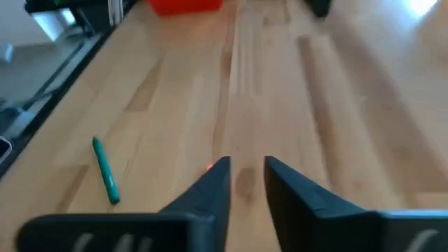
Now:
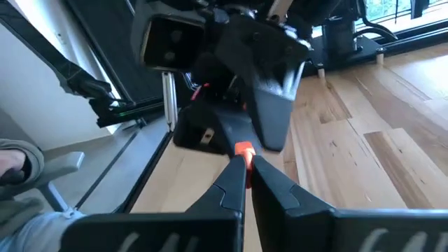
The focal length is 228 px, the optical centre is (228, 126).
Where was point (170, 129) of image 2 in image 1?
[113, 23]
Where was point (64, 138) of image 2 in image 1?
out of view
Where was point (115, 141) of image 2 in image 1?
[57, 51]
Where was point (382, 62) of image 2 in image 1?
out of view
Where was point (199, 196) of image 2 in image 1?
[137, 79]
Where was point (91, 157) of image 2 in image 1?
[28, 66]
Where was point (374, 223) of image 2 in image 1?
on the gripper
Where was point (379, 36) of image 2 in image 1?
out of view
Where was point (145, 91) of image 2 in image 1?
out of view
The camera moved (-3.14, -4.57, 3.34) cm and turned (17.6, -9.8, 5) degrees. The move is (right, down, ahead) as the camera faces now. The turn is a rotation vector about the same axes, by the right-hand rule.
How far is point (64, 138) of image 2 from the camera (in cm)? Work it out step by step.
Match in image 1: out of view, so can't triangulate
Depth ≈ 284.0 cm
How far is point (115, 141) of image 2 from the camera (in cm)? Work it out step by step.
Match in image 1: (57, 51)
Lens distortion: small
Corrected for the turn = (57, 51) rotated by (-17.6, 9.8, -5) degrees = (115, 139)
Shift in y = 139 − 141 = -2 px, too small to triangulate
Depth ≈ 257.1 cm
